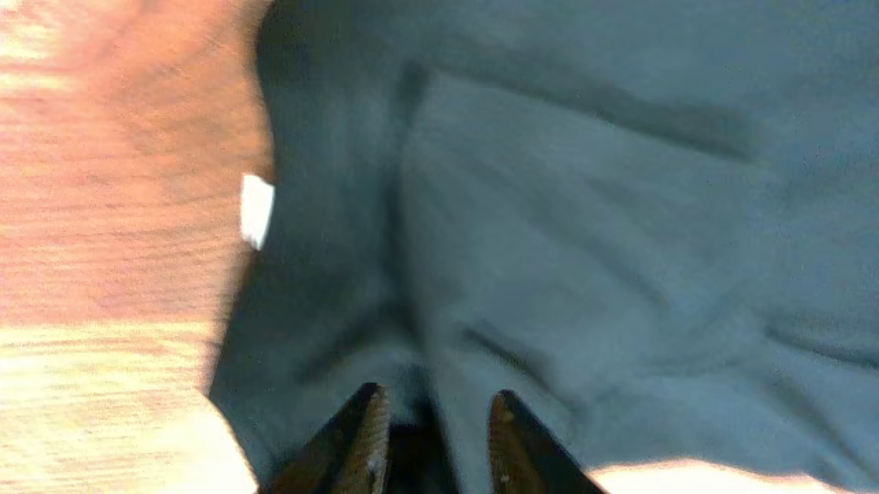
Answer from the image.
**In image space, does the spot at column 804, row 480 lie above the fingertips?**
No.

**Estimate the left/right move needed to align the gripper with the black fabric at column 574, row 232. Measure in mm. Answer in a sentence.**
For the fingers to line up with the black fabric at column 574, row 232, the hand should shift 59 millimeters right.

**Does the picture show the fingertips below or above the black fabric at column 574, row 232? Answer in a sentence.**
The fingertips appear below the black fabric at column 574, row 232 in the picture.

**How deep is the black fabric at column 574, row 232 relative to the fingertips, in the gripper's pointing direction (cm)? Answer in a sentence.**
Along where the gripper points, the separation between its tips and the black fabric at column 574, row 232 is 11 centimeters.

